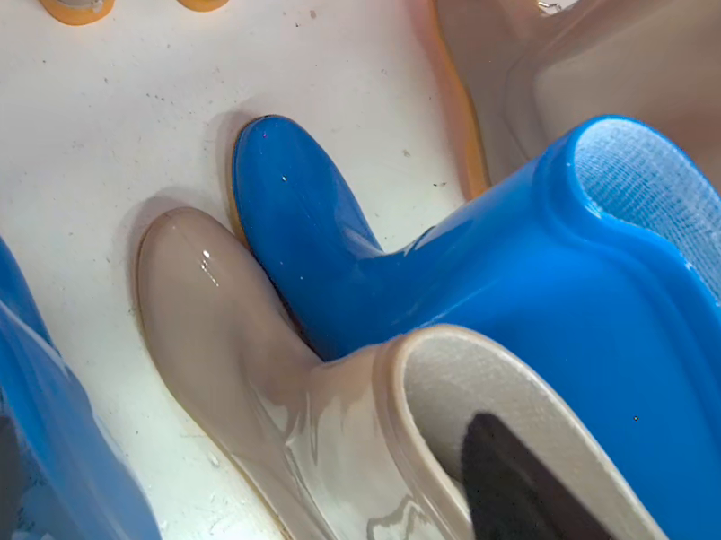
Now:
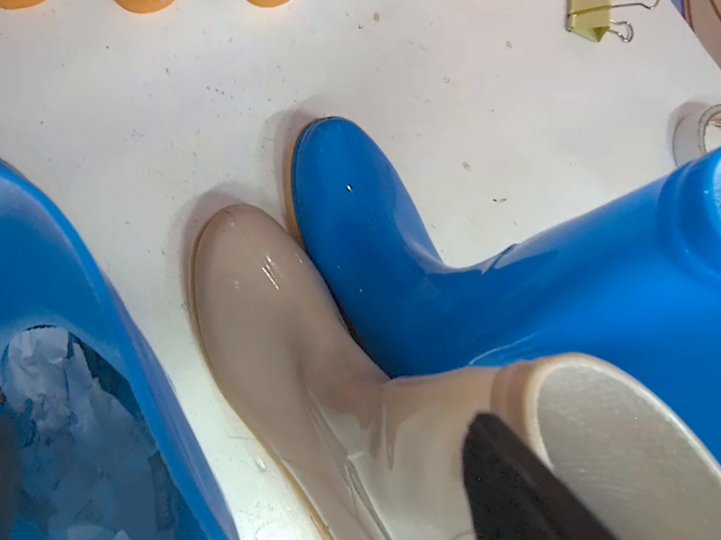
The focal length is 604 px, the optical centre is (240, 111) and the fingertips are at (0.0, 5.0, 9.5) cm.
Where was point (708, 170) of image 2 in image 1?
[572, 144]
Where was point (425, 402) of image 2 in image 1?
[336, 383]
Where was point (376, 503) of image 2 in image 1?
[311, 488]
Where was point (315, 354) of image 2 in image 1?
[256, 347]
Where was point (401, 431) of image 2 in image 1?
[324, 414]
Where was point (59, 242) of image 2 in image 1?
out of view
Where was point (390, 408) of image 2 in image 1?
[312, 392]
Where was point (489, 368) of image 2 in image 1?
[378, 345]
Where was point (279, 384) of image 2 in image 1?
[224, 379]
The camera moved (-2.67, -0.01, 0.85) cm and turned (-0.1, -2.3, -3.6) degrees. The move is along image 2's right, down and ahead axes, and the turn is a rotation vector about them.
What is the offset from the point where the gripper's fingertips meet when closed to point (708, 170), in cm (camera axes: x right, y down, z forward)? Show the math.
Same point in image 1: (572, 144)
Lens distortion: small
Corrected for the turn = (572, 144) rotated by (0.1, 2.3, 3.6) degrees = (601, 166)
Shift in x = 601 - 708 = -107 px
Pixels from centre = 601 - 240 = 361 px
Depth = (focal length · move right - pixels from centre · move ahead) / shift = (604 · (-2.67) - 361 · 0.85) / (-107) = (-1612.68 - 306.85) / (-107) = -1919.53 / (-107) = 17.9 cm
Right of the camera = (x - centre x) · depth / focal length = (708 - 240) · 17.9 / 604 = 13.9 cm
Down from the camera = (y - centre y) · depth / focal length = (170 - 111) · 17.9 / 604 = 1.7 cm
Offset = (right, down, depth) - fingertips = (13.9, 1.7, 17.9) - (0.0, 5.0, 9.5) = (13.9, -3.3, 8.4) cm
Would closing now pinch that exact spot? no
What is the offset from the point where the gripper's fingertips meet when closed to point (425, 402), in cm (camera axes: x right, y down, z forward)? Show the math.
Same point in image 1: (336, 383)
Lens distortion: small
Corrected for the turn = (336, 383) rotated by (0.1, 2.3, 3.6) degrees = (344, 390)
Shift in x = 344 - 425 = -81 px
Pixels from centre = 344 - 240 = 104 px
Depth = (focal length · move right - pixels from centre · move ahead) / shift = (604 · (-2.67) - 104 · 0.85) / (-81) = (-1612.68 - 88.4) / (-81) = -1701.08 / (-81) = 21.0 cm
Right of the camera ≈ 6.4 cm
Down from the camera ≈ 9.5 cm
Offset = (right, down, depth) - fingertips = (6.4, 9.5, 21.0) - (0.0, 5.0, 9.5) = (6.4, 4.5, 11.5) cm
Would closing now pinch that exact spot? no
